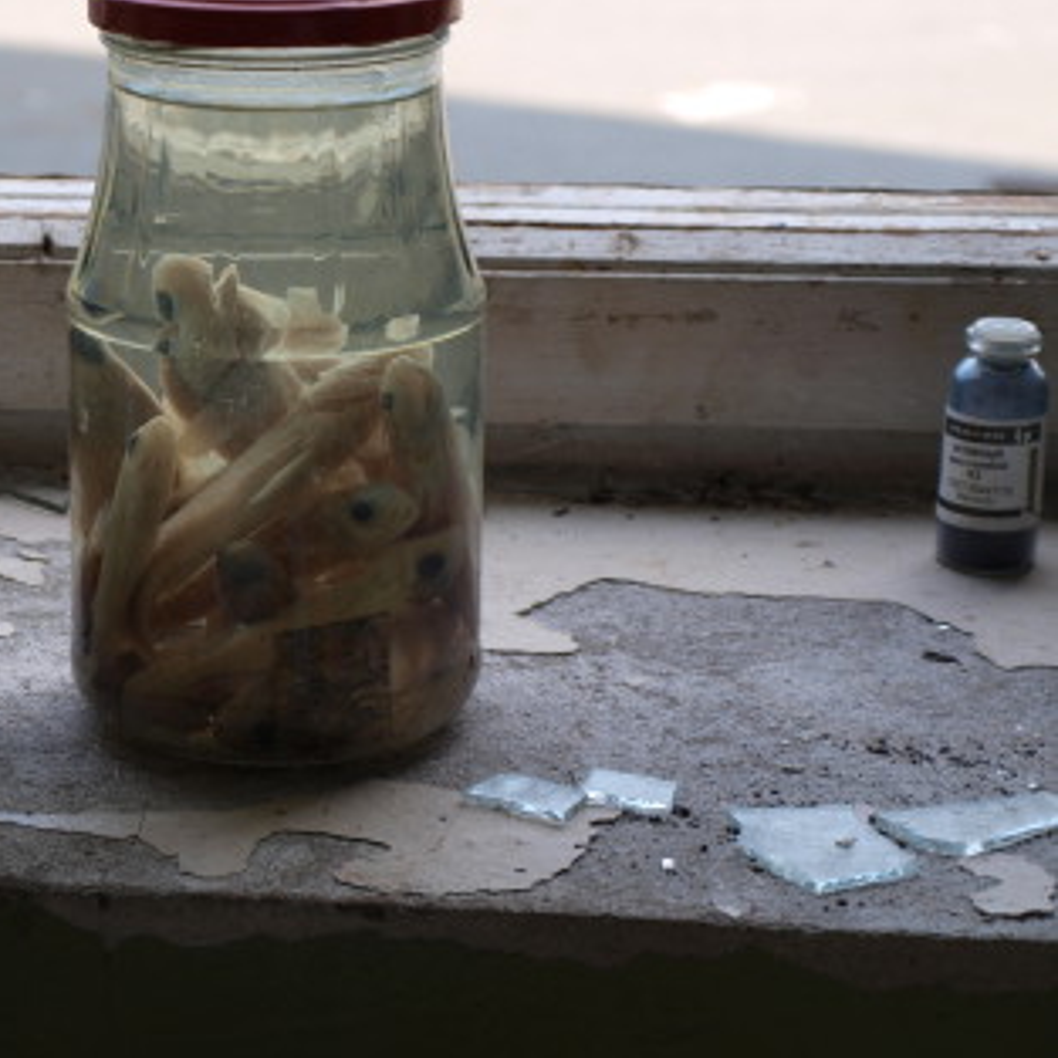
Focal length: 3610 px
Question: Across, is the small dark bottle at pixel (992, 451) bigger than 0.6 inches?
Answer: yes

Question: What size is the small dark bottle at pixel (992, 451) along its longest edge?
Answer: ~2.7 inches

Question: Let me check the distance from the small dark bottle at pixel (992, 451) to the large glass jar at pixel (275, 363).
Answer: ~9.4 inches

